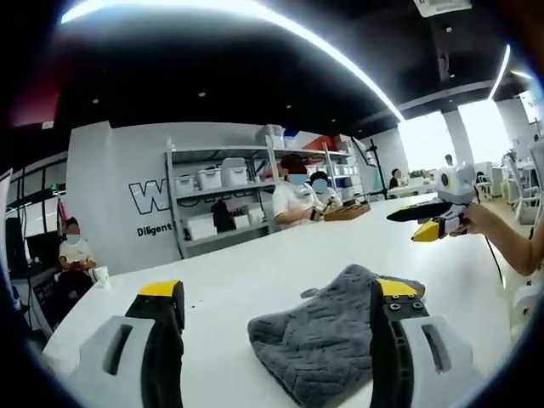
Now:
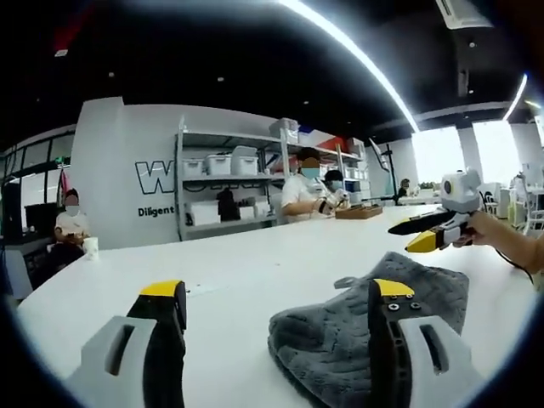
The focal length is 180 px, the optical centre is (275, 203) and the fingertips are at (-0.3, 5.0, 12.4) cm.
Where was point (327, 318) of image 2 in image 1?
[289, 321]
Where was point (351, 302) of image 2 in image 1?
[311, 309]
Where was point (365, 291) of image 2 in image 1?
[325, 300]
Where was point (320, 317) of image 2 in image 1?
[283, 321]
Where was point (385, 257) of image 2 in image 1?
[345, 269]
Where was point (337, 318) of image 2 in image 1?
[297, 321]
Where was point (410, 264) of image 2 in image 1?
[365, 276]
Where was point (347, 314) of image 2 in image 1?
[306, 319]
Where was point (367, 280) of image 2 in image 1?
[327, 289]
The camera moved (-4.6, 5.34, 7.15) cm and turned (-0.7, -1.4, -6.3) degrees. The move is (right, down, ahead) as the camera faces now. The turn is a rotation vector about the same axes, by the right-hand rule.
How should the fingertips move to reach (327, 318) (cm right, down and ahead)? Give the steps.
Match in image 1: (289, 321)
Lens distortion: too large to triangulate
Estimated depth ~ 15.1 cm
Right of the camera ~ 5.3 cm
Down from the camera ~ 11.7 cm
Offset = (right, down, depth) - fingertips = (5.3, 11.7, 15.1) - (-0.3, 5.0, 12.4) = (5.6, 6.7, 2.7) cm
Between the fingers? no
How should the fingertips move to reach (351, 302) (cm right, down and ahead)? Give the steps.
Match in image 1: (311, 309)
Lens distortion: too large to triangulate
Estimated depth ~ 17.5 cm
Right of the camera ~ 8.9 cm
Down from the camera ~ 11.5 cm
Offset = (right, down, depth) - fingertips = (8.9, 11.5, 17.5) - (-0.3, 5.0, 12.4) = (9.2, 6.5, 5.1) cm
Between the fingers? no
